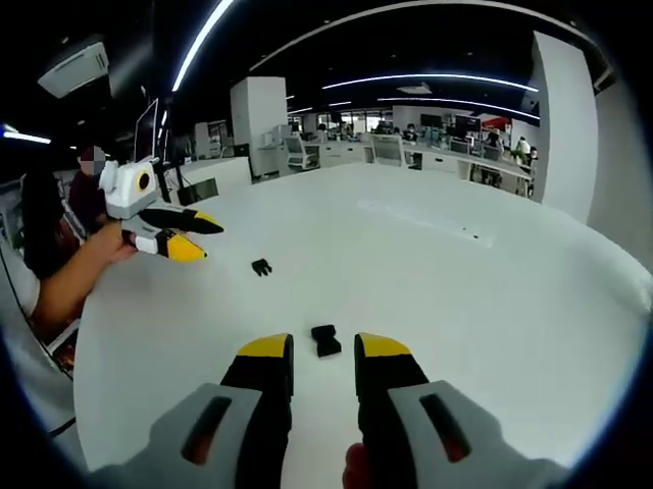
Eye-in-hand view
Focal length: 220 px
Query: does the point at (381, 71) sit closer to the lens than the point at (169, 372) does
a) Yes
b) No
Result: b) No
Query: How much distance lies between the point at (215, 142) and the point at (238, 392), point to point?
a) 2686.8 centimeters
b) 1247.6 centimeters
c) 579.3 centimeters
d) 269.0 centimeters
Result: c) 579.3 centimeters
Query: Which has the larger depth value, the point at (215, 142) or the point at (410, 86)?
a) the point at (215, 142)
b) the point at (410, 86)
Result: a) the point at (215, 142)
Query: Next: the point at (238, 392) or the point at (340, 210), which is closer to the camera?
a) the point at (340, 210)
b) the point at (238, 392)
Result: b) the point at (238, 392)
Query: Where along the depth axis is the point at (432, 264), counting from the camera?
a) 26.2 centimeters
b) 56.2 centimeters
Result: a) 26.2 centimeters
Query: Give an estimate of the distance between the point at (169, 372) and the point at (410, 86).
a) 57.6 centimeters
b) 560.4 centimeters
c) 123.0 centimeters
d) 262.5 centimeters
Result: b) 560.4 centimeters
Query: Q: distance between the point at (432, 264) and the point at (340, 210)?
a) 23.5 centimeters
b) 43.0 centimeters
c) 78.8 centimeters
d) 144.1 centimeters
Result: a) 23.5 centimeters
